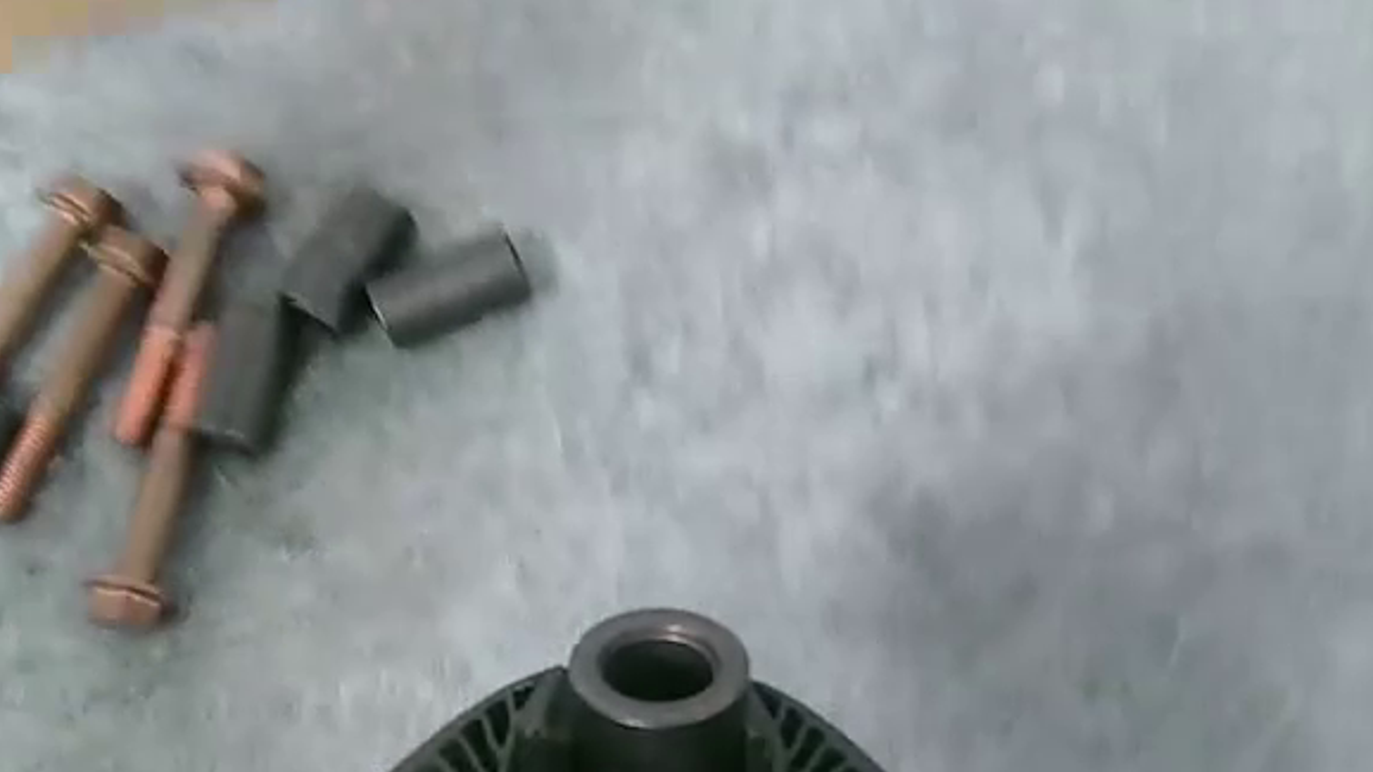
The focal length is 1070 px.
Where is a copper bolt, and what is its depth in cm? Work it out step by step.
Pixel: (229, 186)
Endpoints: (121, 396), (234, 158)
Size in pixels = sqrt((234 - 121)**2 + (396 - 158)**2) = 263 px
Real size ~ 6.4 cm
Depth = focal length * real size / size in pixels = 1070 * 6.4 / 263 = 26.0 cm
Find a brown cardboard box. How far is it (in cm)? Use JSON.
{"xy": [1, 8], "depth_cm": 27.9}
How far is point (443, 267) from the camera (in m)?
0.243
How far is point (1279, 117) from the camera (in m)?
0.247
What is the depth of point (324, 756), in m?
0.232
